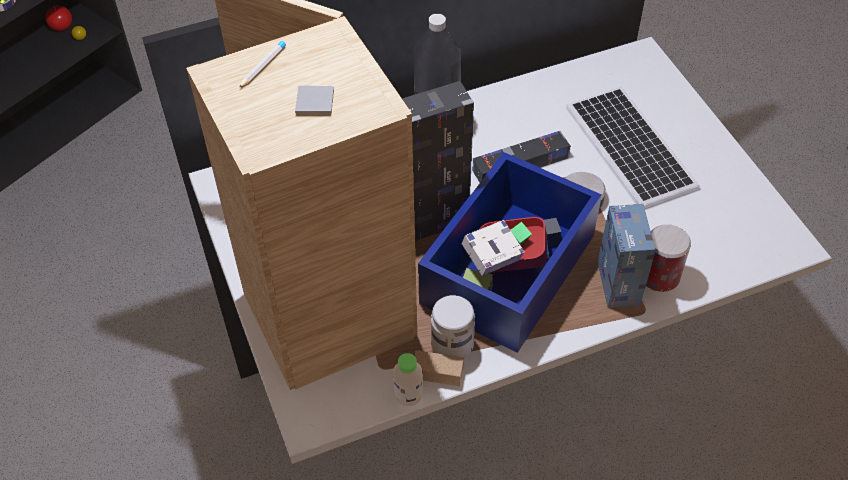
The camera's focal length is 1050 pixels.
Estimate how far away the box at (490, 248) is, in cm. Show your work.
Actual span ≈ 8.6 cm
Edges: (470, 257), (514, 238)
Span in pixels = √((514 - 470)² + (257 - 238)²) = 48 px
Depth = focal length × actual span / span in pixels = 1050 × 8.6 / 48 = 188.1 cm
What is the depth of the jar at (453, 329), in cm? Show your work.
Actual span ≈ 10.1 cm
Edges: (453, 296), (453, 355)
Span in pixels = 355 - 296 = 59 px
Depth = focal length × actual span / span in pixels = 1050 × 10.1 / 59 = 179.7 cm
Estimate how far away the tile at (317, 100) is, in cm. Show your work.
Actual span ≈ 4.8 cm
Edges: (296, 100), (332, 100)
Span in pixels = 332 - 296 = 36 px
Depth = focal length × actual span / span in pixels = 1050 × 4.8 / 36 = 140.0 cm
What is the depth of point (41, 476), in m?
2.63
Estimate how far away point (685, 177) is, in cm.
202.8
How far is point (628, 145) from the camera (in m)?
2.08
